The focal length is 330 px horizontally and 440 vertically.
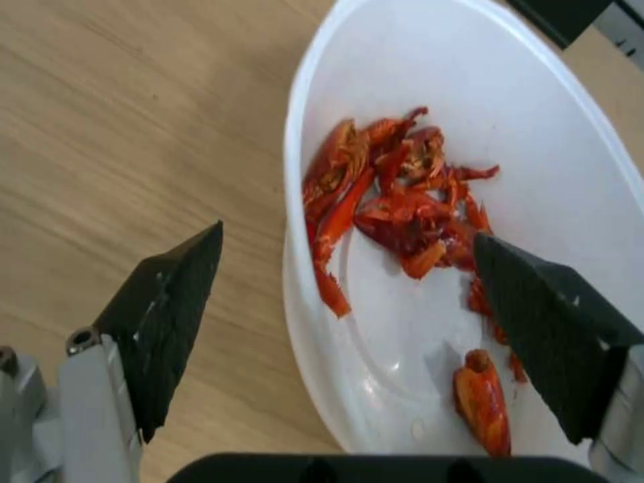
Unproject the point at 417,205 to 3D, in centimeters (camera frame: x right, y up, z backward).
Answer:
(6.4, 1.9, -22.1)

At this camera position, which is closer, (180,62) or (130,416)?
(130,416)

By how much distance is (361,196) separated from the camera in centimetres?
22.8

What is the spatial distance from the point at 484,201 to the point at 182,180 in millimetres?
222

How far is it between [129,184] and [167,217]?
0.03 meters

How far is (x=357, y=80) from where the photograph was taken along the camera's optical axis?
21.0cm

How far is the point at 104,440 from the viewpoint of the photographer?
2.37 inches

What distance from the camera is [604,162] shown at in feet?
0.68

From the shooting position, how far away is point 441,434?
0.704ft

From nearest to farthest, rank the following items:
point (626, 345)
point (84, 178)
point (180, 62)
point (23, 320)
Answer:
point (626, 345) < point (23, 320) < point (84, 178) < point (180, 62)

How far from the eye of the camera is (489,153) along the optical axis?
0.807 feet

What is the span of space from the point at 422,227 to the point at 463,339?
0.256 feet

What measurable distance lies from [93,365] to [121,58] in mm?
201

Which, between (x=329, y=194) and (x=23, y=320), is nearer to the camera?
(x=23, y=320)

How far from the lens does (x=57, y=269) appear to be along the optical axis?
0.17 meters

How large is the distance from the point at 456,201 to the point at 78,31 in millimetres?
278

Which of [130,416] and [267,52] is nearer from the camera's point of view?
[130,416]

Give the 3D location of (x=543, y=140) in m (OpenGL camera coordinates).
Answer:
(0.153, 0.053, -0.226)

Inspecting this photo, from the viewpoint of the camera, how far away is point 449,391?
22.6 cm

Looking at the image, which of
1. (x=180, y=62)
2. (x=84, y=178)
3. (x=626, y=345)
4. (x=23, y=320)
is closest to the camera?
(x=626, y=345)

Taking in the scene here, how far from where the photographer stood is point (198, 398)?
17.4 centimetres

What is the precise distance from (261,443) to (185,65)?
19.5 centimetres

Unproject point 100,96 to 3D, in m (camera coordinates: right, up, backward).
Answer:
(-0.139, 0.068, -0.203)
